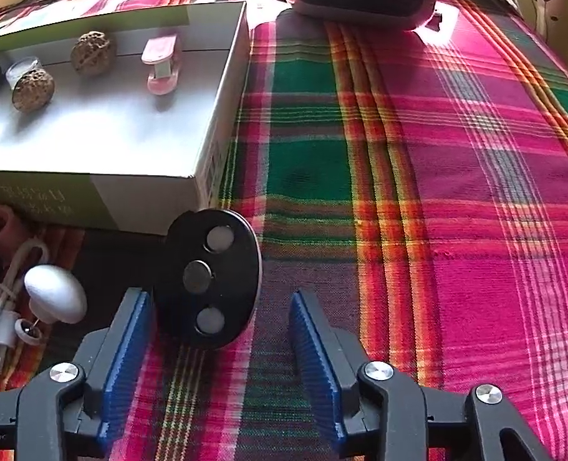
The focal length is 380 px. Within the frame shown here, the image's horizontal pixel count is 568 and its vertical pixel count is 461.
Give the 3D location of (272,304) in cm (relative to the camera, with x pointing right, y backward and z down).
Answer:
(-0.4, -13.2, 2.6)

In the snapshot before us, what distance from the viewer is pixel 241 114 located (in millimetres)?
190

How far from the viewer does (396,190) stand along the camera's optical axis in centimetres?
16.2

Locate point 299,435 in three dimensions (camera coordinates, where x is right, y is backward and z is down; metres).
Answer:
(0.007, -0.107, 0.063)

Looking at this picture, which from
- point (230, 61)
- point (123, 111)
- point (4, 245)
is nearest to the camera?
point (4, 245)

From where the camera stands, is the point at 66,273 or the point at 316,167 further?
the point at 316,167

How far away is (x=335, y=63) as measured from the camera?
22.0 centimetres

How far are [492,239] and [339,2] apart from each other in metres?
0.186

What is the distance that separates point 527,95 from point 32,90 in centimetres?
31.9

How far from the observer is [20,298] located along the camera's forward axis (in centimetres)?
12.7

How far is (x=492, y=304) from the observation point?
0.131 metres

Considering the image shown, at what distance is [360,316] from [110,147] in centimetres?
14.1

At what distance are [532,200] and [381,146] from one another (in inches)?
3.26

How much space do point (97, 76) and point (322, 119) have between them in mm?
148

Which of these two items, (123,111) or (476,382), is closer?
(476,382)

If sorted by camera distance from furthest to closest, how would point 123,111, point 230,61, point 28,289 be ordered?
point 123,111
point 230,61
point 28,289

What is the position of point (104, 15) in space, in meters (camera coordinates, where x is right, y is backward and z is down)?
(-0.113, -0.201, -0.141)

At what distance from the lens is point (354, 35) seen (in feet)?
0.790

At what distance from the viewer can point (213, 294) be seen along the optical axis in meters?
0.112

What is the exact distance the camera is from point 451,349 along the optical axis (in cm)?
12.3

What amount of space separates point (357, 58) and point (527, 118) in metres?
0.117

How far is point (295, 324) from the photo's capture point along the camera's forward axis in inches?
4.45
